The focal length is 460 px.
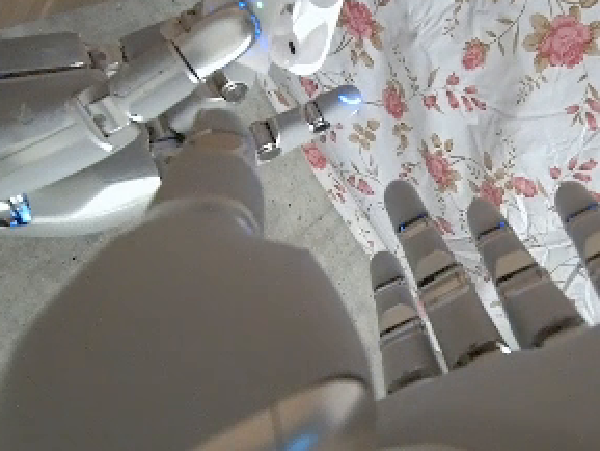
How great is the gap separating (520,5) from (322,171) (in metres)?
0.519

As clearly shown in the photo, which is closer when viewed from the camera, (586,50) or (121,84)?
(121,84)

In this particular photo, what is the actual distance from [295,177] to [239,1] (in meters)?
0.822

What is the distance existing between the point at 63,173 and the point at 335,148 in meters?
0.715

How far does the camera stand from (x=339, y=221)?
1.088 meters

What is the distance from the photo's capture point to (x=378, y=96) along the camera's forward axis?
2.475ft

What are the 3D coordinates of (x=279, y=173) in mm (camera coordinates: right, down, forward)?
(-34, -98, 1004)

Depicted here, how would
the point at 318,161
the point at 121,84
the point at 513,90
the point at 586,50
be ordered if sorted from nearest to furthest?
1. the point at 121,84
2. the point at 586,50
3. the point at 513,90
4. the point at 318,161

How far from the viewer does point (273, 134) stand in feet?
0.885

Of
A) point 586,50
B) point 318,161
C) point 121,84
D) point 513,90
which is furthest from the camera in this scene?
point 318,161

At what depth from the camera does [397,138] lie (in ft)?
2.535

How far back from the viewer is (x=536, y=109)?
55.3 centimetres

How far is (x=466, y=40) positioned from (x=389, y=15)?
12.4 centimetres

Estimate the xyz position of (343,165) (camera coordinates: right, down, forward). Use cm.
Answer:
(8.9, -10.8, 91.2)

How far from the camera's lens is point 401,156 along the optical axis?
30.96 inches

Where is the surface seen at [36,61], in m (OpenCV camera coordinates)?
(-0.119, -0.071, 0.262)

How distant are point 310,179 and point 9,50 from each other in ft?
2.617

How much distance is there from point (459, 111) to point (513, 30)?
0.455ft

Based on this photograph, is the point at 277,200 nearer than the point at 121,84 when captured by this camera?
No

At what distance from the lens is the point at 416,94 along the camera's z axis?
2.274 ft

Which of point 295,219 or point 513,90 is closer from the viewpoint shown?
point 513,90

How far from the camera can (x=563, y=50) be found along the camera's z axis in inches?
19.56

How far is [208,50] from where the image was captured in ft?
0.651
